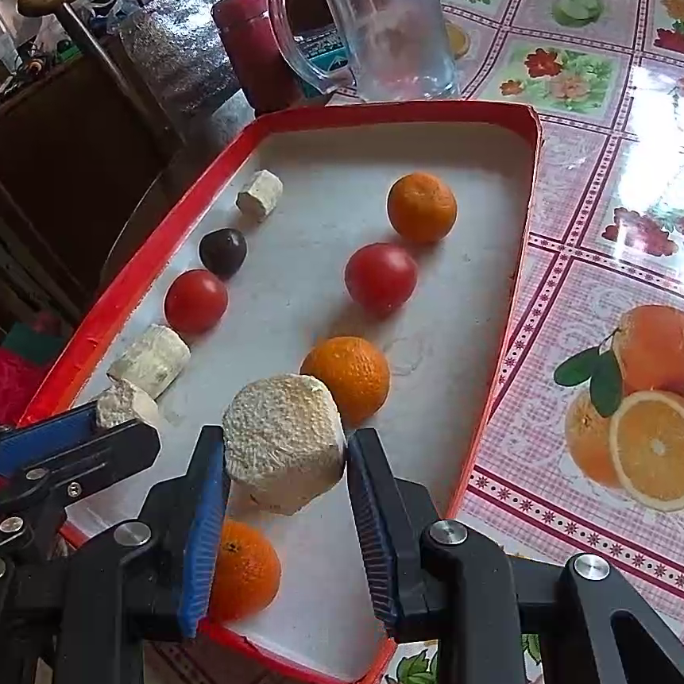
How wide does the red tomato at <380, 275> measure, in inches? Digits only. 1.2
Straight-line distance, the tray at <336, 160> to the red tomato at <380, 275>, in inches? Digits only. 5.5
Which would the camera see as farther away: the red tomato at <380, 275> or the tray? tray
